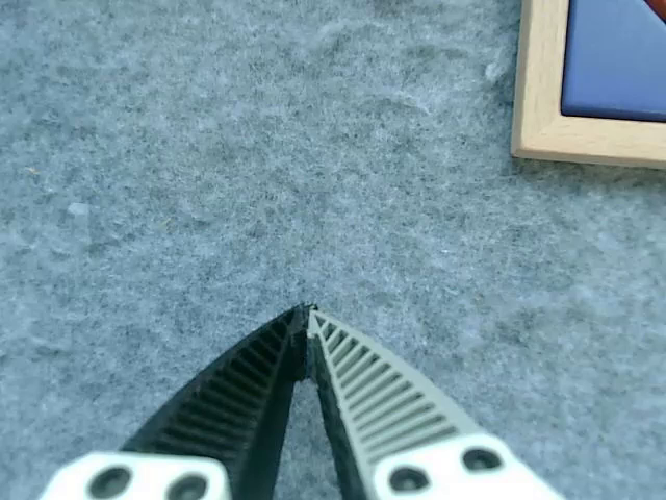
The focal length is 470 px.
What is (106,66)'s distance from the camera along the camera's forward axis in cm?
13.9

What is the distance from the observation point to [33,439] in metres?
0.13

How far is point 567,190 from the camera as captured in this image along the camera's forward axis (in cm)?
13.0

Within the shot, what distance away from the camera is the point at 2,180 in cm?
13.9

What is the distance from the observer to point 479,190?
131 millimetres

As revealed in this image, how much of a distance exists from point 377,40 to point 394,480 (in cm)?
11.4

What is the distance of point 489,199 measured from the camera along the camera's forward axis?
0.13m

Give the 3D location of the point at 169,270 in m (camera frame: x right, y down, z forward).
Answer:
(-0.047, 0.006, 0.135)

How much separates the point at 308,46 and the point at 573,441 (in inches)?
5.17

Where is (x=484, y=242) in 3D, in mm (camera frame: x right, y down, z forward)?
(42, -2, 130)

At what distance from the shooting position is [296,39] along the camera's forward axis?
0.14 m

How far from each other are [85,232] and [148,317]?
0.03 m

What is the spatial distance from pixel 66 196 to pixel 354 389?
10.2 centimetres

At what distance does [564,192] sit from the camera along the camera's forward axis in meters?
0.13

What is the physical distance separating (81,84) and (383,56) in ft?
0.29

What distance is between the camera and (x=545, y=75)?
4.92 inches

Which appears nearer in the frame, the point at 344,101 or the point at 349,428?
the point at 349,428

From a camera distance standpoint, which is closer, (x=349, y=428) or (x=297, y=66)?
(x=349, y=428)

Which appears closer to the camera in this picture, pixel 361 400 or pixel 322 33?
pixel 361 400

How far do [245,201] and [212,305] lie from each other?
0.03 metres

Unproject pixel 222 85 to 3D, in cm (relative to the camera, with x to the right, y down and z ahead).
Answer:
(-3.2, -4.8, 13.7)
